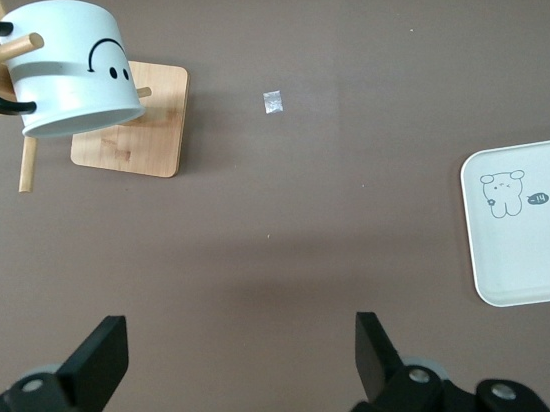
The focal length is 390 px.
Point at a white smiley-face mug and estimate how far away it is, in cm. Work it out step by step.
Location: (75, 87)
Endpoints: (25, 6), (66, 134)
Size in pixels = √((66 - 25)² + (134 - 6)²) = 134 px
Real size ≈ 10.4 cm
Distance = focal length × real size / size in pixels = 390 × 10.4 / 134 = 30.3 cm
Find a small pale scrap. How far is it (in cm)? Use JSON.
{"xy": [272, 99], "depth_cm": 55.1}
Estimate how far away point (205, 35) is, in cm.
55.4
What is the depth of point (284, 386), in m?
0.564
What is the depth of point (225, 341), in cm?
56.8
